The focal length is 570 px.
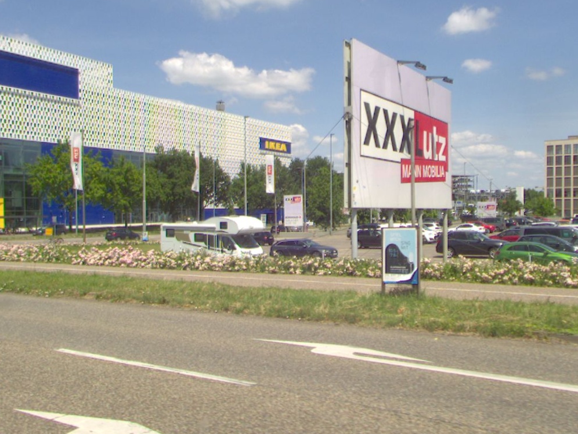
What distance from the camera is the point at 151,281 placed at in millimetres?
12552

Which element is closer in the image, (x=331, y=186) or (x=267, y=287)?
(x=267, y=287)

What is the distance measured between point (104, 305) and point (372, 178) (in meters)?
8.09

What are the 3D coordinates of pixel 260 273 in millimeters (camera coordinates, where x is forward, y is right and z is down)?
(15876, -779, 1499)

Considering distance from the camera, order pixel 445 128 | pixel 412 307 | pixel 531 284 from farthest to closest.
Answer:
pixel 445 128
pixel 531 284
pixel 412 307

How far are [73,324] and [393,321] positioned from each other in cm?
480

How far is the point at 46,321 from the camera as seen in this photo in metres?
8.94

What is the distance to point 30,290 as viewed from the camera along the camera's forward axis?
1299 centimetres

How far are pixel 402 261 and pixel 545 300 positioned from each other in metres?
2.69

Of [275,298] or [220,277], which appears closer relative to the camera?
[275,298]

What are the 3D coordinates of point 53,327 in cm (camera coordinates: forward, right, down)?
(840, -347, 156)

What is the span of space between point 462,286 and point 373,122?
18.5ft

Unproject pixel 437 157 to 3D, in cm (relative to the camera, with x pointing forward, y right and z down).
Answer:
(2005, 524, -203)

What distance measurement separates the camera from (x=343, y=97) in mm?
14774

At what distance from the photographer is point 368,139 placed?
15498 mm

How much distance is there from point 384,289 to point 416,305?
8.85 feet

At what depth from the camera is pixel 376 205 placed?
52.3 feet

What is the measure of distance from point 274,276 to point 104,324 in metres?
6.51

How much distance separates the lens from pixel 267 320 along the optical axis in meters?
8.97

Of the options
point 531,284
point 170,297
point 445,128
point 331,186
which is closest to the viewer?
point 170,297

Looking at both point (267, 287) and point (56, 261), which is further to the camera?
point (56, 261)

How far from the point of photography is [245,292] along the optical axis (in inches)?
426

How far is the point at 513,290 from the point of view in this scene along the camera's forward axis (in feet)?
36.7
